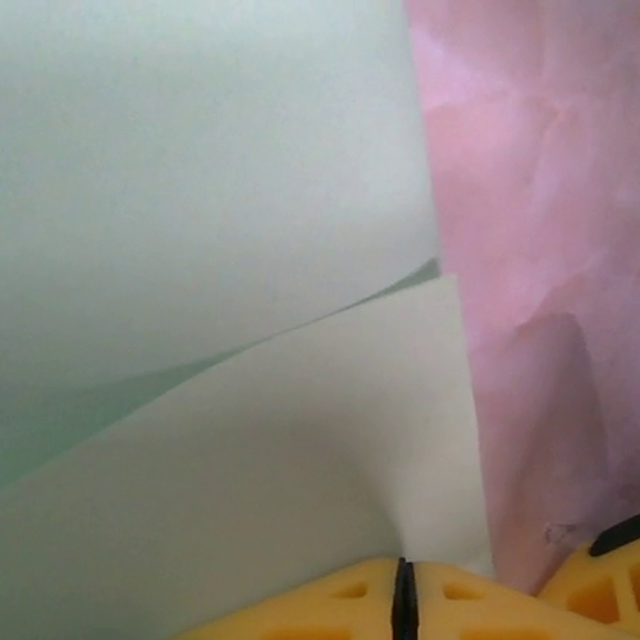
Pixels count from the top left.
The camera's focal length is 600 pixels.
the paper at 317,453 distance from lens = 3.1 inches.
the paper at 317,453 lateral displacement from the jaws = Left by 0.5 inches.
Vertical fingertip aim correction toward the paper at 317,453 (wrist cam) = Up.
